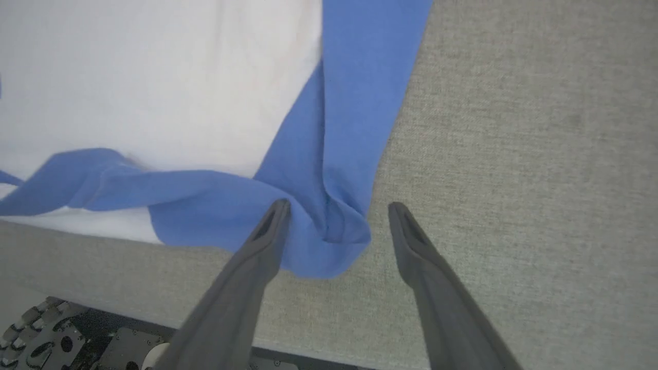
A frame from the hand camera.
Depth reading at the surface at (83, 74) (millimetres)? No need to be exact. Don't use digits.
One hundred thirty-two millimetres
Looking at this photo, what's the depth of the surface at (540, 283) (millimetres)? No need to be exact. Don't use digits.
One hundred fourteen millimetres
So how far away from us is the surface at (526, 341) in this picture (millimetres)? No need to be exact. Don't use digits.
One hundred fifteen millimetres
If I'm looking through this camera, how far away is the surface at (221, 303) (millimetres)? No need to be exact. Don't use digits.
Sixty-three millimetres
If I'm looking through this camera, how far away is the surface at (596, 189) (millimetres)? No need to be exact. Don't use digits.
One hundred eight millimetres
Guess how far the surface at (220, 22) is from the lens. [millimetres] No need to be exact. Don't use digits.
One hundred nineteen millimetres
